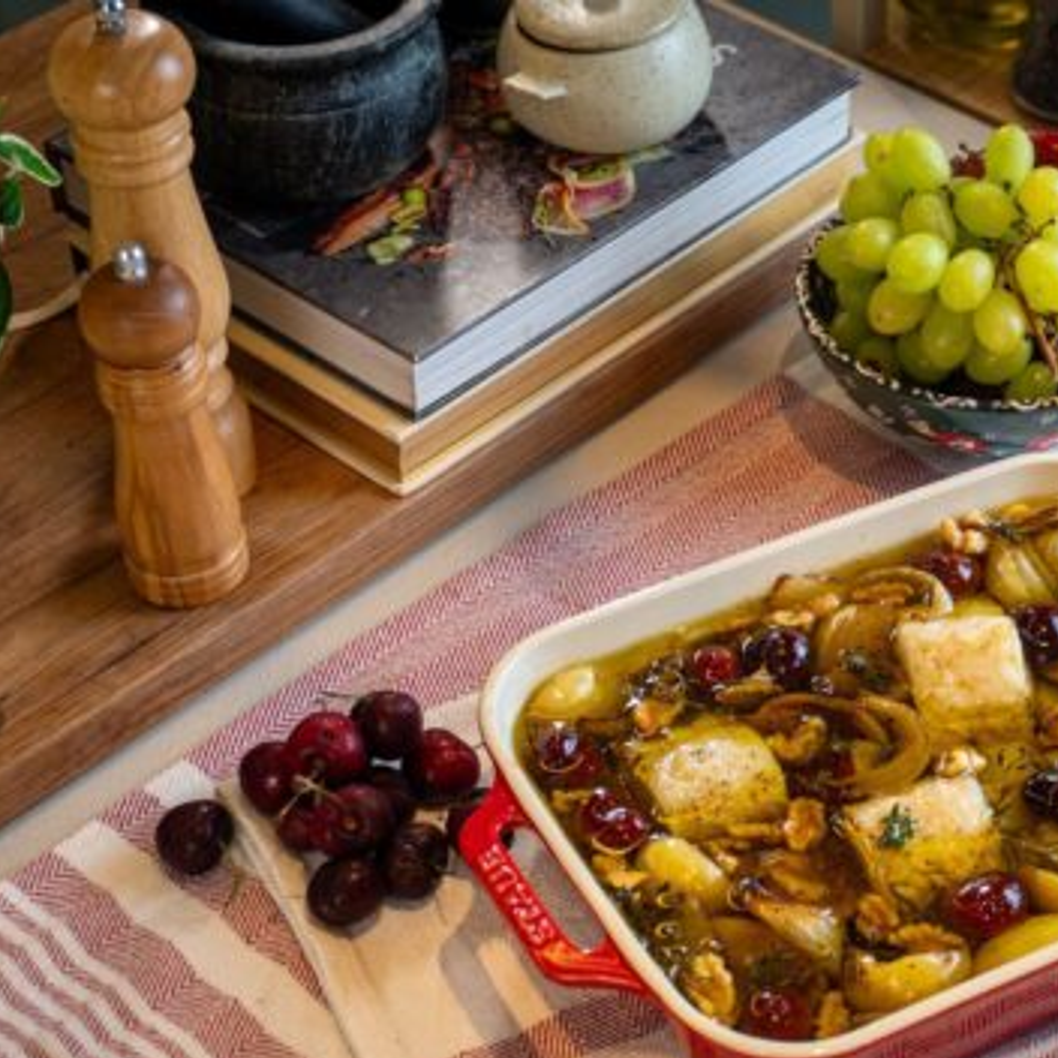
Query: Is the red baking dish farther from the camera than the green grape bunch near <990, 266>, or is it the other way around?
Result: the green grape bunch
Query: From the camera's point of view, is the wooden pepper mill near <163, 434> more than 300 centimetres away? Yes or no?
Result: no
Query: What is the true 3D distance from point <545, 338> to the green grape bunch near <990, 266> in centimeters? A rough figure will do. Spell it out.
Result: twenty centimetres
Query: Are the camera and the dark ceramic bowl near <966, 401> separated by more than 75 centimetres? Yes or no?
Result: yes
